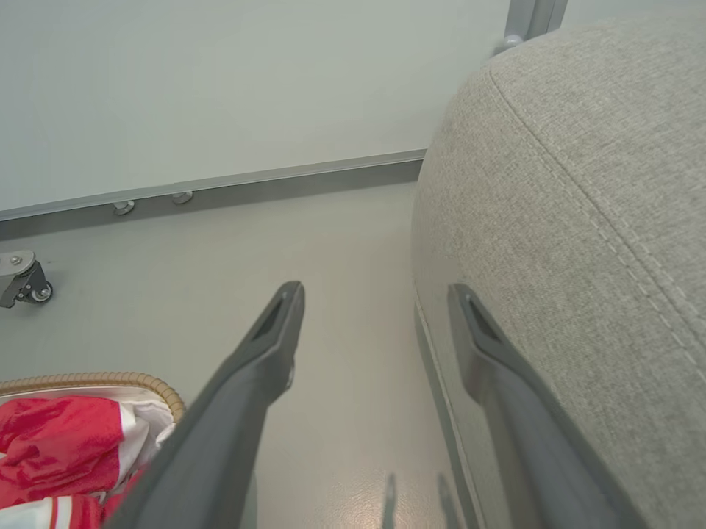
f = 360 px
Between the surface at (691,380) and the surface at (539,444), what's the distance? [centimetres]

Around 8.5cm

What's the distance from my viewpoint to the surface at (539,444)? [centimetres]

Around 6.0cm

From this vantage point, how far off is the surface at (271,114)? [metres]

Around 0.529m

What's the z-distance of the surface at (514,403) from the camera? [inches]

Around 2.7in

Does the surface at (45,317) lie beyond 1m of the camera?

No

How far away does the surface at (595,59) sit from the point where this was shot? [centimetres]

Around 18.8cm

